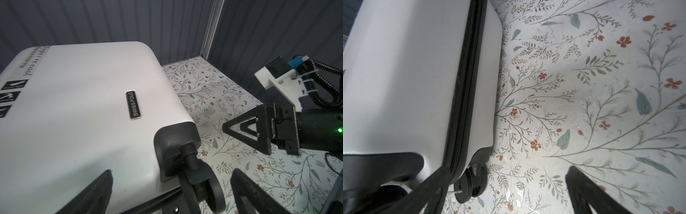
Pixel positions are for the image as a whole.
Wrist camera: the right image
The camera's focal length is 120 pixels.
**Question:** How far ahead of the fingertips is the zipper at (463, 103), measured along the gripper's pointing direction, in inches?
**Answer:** 4.0

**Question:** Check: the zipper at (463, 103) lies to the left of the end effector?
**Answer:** yes

